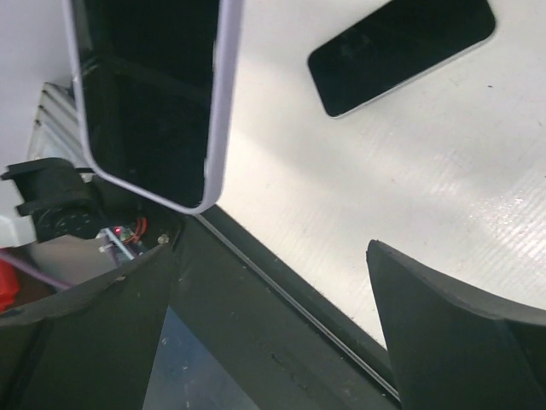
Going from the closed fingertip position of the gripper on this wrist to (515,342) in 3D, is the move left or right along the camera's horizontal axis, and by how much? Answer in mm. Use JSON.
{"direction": "right", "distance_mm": 44}

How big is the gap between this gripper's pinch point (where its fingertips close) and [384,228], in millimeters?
185

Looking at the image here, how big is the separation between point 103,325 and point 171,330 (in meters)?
0.41

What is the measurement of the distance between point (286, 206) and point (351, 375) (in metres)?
0.18

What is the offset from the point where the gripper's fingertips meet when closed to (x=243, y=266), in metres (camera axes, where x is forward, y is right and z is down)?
(0.240, -0.034, 0.049)

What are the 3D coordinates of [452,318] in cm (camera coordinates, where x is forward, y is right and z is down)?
(7.9, 4.3, 2.6)

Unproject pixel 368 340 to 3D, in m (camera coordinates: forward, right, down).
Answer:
(0.319, 0.092, 0.126)

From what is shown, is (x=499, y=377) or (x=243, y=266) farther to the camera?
(x=243, y=266)

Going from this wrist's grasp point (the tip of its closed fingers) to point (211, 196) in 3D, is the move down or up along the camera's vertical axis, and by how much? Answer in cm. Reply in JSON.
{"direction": "up", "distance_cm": 2.3}

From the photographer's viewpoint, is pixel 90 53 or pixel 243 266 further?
pixel 243 266

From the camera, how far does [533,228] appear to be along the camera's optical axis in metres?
0.25

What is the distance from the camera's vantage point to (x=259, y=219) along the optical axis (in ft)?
1.22

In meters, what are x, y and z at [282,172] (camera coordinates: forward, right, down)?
(0.353, 0.009, -0.039)

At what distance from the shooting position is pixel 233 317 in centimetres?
39.9

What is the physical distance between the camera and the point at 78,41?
5.46 inches

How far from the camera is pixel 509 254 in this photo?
25.7 cm

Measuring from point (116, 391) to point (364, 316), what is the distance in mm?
266

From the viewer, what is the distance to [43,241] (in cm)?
35.6

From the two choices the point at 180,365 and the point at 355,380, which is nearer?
the point at 355,380

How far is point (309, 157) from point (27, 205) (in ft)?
0.92

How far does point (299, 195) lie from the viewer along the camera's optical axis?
1.131 feet

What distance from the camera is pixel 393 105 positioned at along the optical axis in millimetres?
292

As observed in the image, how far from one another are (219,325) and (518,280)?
31.2 cm

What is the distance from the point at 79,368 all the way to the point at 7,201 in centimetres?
32.8

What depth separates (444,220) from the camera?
0.914 ft

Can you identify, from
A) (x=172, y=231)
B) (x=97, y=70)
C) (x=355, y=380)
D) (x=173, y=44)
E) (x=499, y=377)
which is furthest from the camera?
(x=172, y=231)

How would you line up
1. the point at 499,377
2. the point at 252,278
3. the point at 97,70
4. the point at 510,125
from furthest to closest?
the point at 252,278
the point at 510,125
the point at 97,70
the point at 499,377
